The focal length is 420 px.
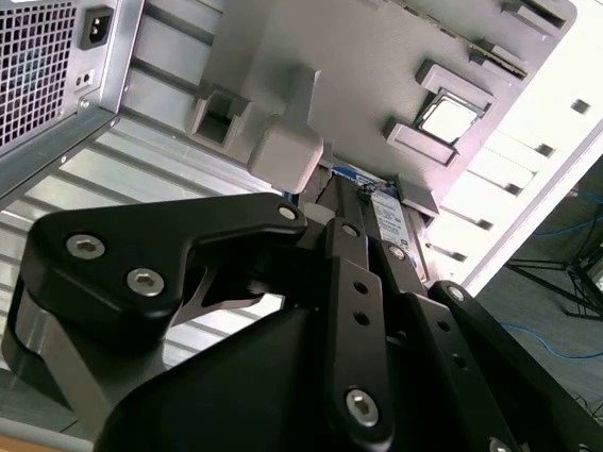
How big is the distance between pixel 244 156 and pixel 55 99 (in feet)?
0.447

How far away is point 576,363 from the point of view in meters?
1.575

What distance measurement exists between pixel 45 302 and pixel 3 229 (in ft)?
1.308

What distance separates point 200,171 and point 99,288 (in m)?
0.298

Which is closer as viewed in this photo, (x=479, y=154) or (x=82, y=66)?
(x=82, y=66)

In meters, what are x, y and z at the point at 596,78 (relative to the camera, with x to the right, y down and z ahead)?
(0.217, -0.109, 0.301)

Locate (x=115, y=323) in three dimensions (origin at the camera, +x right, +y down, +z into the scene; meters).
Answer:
(-0.031, 0.016, 0.070)

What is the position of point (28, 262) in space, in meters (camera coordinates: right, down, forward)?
(-0.048, 0.006, 0.075)

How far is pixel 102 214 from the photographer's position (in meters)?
0.086

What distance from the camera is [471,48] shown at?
0.288m

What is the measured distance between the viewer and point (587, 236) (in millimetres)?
1281

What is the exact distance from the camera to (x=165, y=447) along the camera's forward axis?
0.053 metres

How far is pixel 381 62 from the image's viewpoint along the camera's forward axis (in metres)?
0.298

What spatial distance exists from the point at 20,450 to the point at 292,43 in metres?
0.898

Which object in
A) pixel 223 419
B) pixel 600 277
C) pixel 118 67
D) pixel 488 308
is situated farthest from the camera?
pixel 488 308

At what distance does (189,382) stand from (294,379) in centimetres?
1.8

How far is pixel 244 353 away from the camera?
72 mm

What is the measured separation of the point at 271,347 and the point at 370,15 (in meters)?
0.270

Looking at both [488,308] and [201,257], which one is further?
[488,308]

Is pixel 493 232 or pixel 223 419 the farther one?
pixel 493 232

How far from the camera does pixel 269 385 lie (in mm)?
68

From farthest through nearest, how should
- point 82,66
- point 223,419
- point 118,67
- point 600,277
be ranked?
point 600,277 → point 118,67 → point 82,66 → point 223,419

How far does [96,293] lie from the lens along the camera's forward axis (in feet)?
0.228
